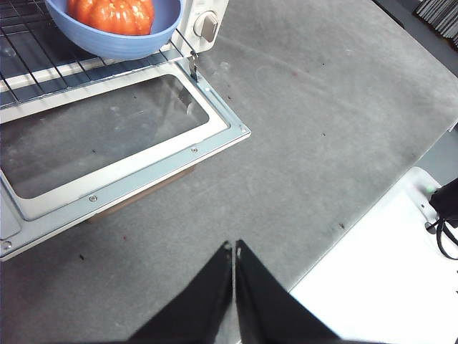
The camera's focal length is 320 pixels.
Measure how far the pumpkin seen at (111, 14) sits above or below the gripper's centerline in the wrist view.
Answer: up 4.2 in
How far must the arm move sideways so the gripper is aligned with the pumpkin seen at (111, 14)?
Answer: left 5.0 in
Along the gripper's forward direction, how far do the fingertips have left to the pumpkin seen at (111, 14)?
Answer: 10.7 in
